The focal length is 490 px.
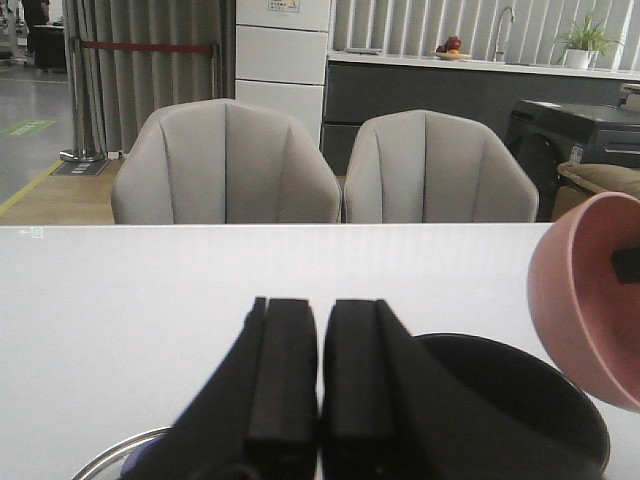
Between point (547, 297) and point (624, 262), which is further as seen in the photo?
point (624, 262)

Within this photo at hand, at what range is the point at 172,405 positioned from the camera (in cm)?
46.7

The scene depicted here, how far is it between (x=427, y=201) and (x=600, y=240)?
930 millimetres

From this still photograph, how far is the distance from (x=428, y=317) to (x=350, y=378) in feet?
1.91

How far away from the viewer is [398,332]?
9.6 cm

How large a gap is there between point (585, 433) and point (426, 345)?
0.14 m

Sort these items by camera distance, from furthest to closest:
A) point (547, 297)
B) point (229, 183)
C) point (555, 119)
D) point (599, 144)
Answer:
point (555, 119) > point (599, 144) > point (229, 183) > point (547, 297)

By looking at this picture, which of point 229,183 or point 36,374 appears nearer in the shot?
point 36,374

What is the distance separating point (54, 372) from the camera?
49.7 cm

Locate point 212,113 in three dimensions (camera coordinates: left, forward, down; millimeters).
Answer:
(246, 1127, -243)

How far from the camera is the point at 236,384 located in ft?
0.27

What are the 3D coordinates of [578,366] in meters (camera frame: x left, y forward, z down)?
(-0.147, 0.284, 0.083)

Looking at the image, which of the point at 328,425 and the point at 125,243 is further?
the point at 125,243

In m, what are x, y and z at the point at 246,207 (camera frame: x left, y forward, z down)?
(0.174, 1.158, -0.029)

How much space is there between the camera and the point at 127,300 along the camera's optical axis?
63.0cm

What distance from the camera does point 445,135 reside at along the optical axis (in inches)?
49.79

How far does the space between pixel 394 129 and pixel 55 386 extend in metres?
0.96

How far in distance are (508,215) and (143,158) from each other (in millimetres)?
852

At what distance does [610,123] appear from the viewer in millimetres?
1895

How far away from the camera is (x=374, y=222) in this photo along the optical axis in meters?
1.19

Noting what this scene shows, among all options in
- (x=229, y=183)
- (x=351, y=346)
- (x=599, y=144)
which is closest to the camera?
(x=351, y=346)

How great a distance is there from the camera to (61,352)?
1.728 ft

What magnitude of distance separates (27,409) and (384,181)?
2.987 ft
